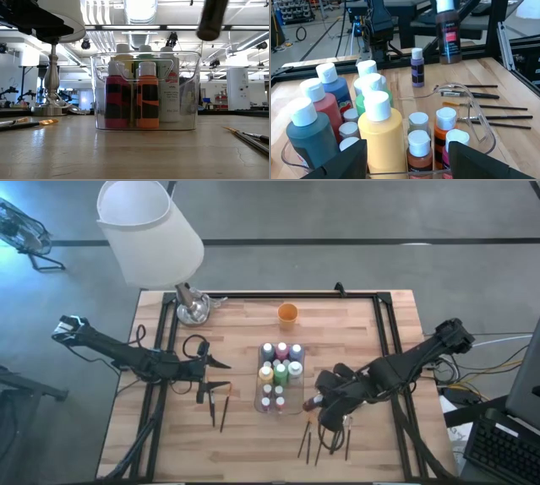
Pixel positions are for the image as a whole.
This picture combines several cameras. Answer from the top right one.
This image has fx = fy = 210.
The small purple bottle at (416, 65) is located 44.9 cm from the end effector's fingertips.
